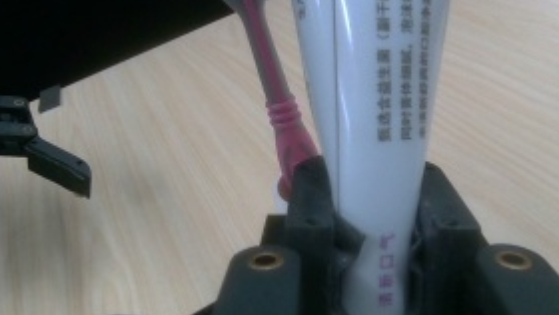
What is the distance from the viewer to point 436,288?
75 millimetres

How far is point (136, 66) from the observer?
46.2 cm

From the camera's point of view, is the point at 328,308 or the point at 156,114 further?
the point at 156,114

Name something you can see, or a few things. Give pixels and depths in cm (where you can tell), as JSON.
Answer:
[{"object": "pink toothbrush", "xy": [264, 52]}, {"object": "toothpaste tube", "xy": [370, 122], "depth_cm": 7.1}]

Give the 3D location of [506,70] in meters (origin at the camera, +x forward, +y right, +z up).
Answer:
(0.307, 0.168, 0.065)

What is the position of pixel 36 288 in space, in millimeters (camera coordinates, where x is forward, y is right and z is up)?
(274, -145, -79)

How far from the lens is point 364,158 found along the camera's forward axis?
0.074 m

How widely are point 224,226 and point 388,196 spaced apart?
0.205m

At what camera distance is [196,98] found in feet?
1.269

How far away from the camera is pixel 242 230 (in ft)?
0.865

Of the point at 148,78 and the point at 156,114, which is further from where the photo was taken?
the point at 148,78

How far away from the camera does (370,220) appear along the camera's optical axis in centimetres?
7.7

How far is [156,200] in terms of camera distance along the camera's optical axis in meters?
0.304

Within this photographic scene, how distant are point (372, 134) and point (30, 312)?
26.4cm

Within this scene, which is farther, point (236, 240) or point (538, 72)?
point (538, 72)

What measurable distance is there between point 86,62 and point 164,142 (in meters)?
0.344

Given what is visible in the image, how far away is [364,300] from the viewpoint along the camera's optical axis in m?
0.082

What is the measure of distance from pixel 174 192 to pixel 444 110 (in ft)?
0.640
